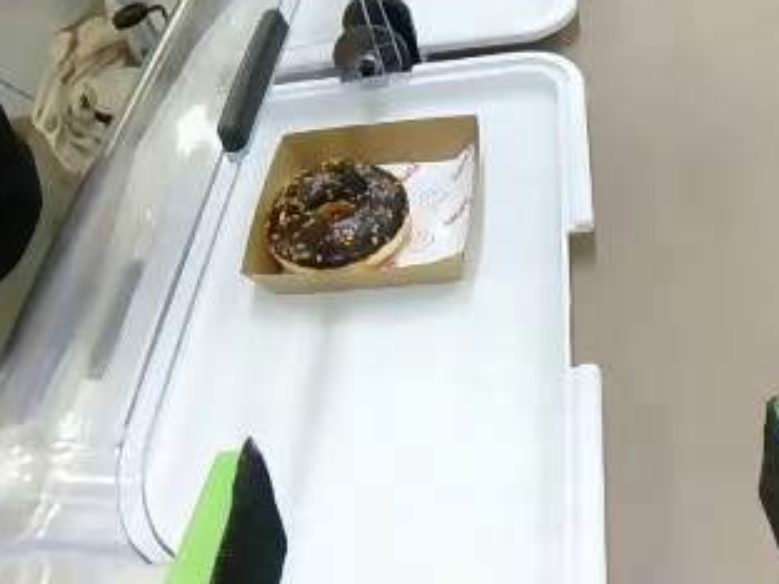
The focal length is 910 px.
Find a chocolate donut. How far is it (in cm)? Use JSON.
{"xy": [338, 215], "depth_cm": 57.1}
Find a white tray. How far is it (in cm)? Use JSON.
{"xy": [420, 415], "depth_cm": 48.1}
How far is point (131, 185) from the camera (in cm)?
38.2
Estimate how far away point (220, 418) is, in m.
0.507
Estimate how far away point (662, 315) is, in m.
0.502
